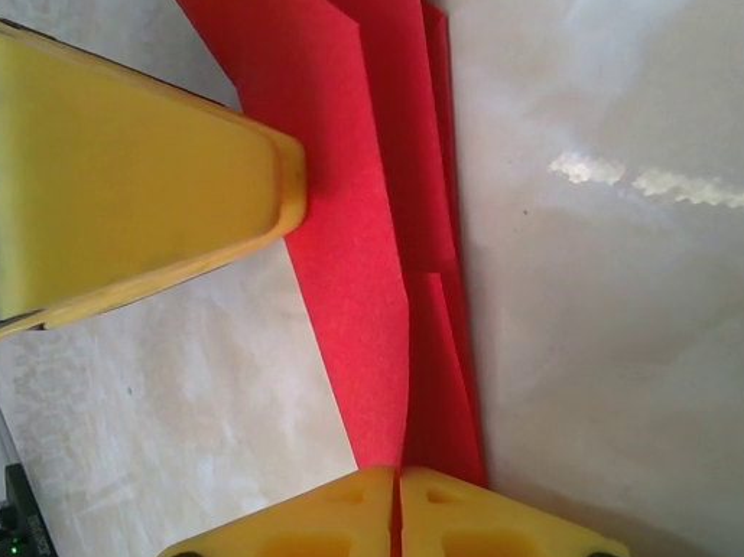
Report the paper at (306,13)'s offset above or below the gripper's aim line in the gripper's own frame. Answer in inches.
2.8 in up

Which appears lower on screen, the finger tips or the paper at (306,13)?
the finger tips

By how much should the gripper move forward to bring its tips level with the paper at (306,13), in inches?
about 1.4 in

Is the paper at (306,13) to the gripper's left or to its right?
left

